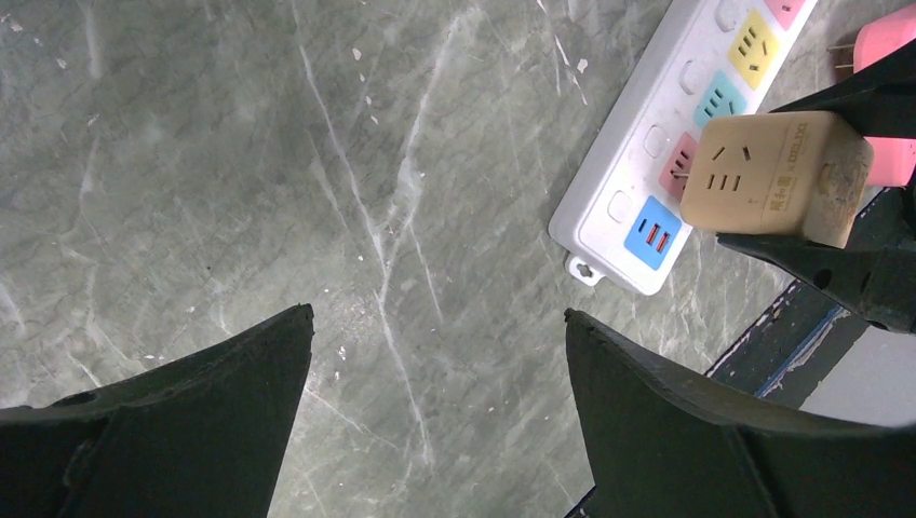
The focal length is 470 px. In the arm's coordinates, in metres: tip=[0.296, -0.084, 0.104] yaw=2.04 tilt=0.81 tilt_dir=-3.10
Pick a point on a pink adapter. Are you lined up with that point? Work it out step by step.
Pink adapter: at (888, 32)
Spot straight below the gripper: (369, 266)
Error right in the image ~ 0.351 m
Error up in the image ~ 0.147 m
Image right, in the arm's axes = (cos(yaw), sin(yaw)) = (cos(2.04), sin(2.04)) = (-0.452, 0.892)
Image up, in the arm's axes = (-sin(yaw), cos(yaw)) = (-0.892, -0.452)
Move = error right * image right + error up * image up = 0.351 * (-0.452, 0.892) + 0.147 * (-0.892, -0.452) = (-0.290, 0.247) m
Target = tip + move = (0.296, -0.084) + (-0.290, 0.247) = (0.006, 0.163) m
Distance to move = sqrt((-0.290)**2 + 0.247**2) = 0.381 m
Lined up (within 0.02 m)? 0.381 >= 0.02, so no
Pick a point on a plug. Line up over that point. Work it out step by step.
Plug: at (777, 177)
Spot straight below the gripper: (369, 266)
Error right in the image ~ 0.159 m
Error up in the image ~ 0.046 m
Image right, in the arm's axes = (cos(yaw), sin(yaw)) = (cos(2.04), sin(2.04)) = (-0.452, 0.892)
Image up, in the arm's axes = (-sin(yaw), cos(yaw)) = (-0.892, -0.452)
Move = error right * image right + error up * image up = 0.159 * (-0.452, 0.892) + 0.046 * (-0.892, -0.452) = (-0.113, 0.121) m
Target = tip + move = (0.296, -0.084) + (-0.113, 0.121) = (0.183, 0.037) m
Distance to move = sqrt((-0.113)**2 + 0.121**2) = 0.166 m
Lined up already (within 0.02 m)? 0.166 >= 0.02, so no
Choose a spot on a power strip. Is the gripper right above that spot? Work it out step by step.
Power strip: at (716, 51)
Spot straight below the gripper: (369, 266)
Error right in the image ~ 0.193 m
Error up in the image ~ 0.119 m
Image right, in the arm's axes = (cos(yaw), sin(yaw)) = (cos(2.04), sin(2.04)) = (-0.452, 0.892)
Image up, in the arm's axes = (-sin(yaw), cos(yaw)) = (-0.892, -0.452)
Move = error right * image right + error up * image up = 0.193 * (-0.452, 0.892) + 0.119 * (-0.892, -0.452) = (-0.193, 0.118) m
Target = tip + move = (0.296, -0.084) + (-0.193, 0.118) = (0.103, 0.034) m
Distance to move = sqrt((-0.193)**2 + 0.118**2) = 0.226 m
Lined up (within 0.02 m)? 0.226 >= 0.02, so no
